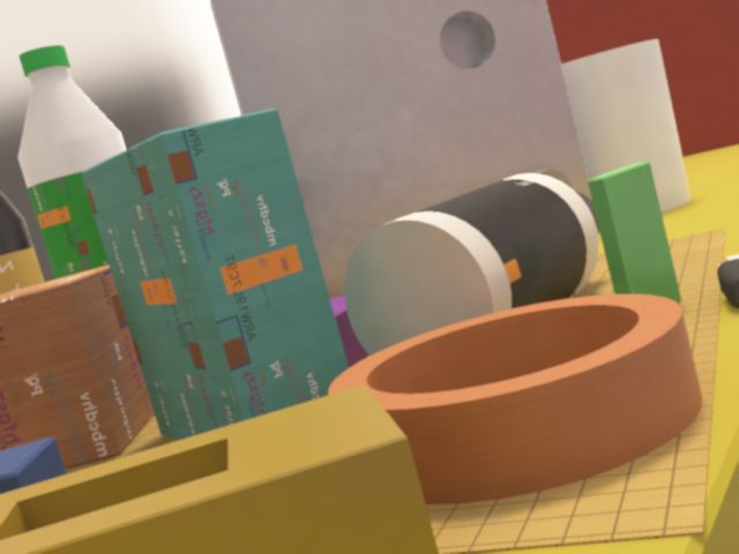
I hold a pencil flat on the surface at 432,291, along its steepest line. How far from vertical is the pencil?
0 deg.
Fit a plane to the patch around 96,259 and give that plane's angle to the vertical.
0 deg.
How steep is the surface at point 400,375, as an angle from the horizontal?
90 deg.
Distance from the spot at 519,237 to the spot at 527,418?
5.5 inches.
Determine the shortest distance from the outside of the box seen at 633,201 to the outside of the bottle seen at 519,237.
0.8 inches.
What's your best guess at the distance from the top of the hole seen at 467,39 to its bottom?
1.1 inches.
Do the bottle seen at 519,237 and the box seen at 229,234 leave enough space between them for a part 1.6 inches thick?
No.
